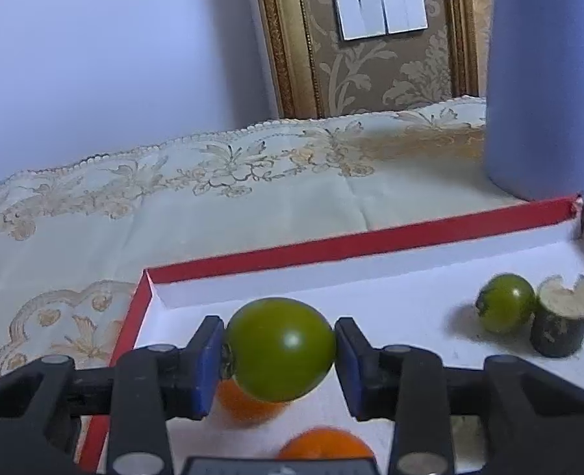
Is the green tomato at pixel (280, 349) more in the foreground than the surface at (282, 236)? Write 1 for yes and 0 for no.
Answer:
1
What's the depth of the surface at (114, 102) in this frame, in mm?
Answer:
approx. 846 mm
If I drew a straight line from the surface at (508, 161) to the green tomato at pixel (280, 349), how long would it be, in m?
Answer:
approx. 0.33 m
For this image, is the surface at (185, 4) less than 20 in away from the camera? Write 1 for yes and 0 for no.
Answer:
0
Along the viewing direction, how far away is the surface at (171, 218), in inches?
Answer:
approx. 17 in
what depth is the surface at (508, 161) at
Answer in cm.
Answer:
approx. 38 cm
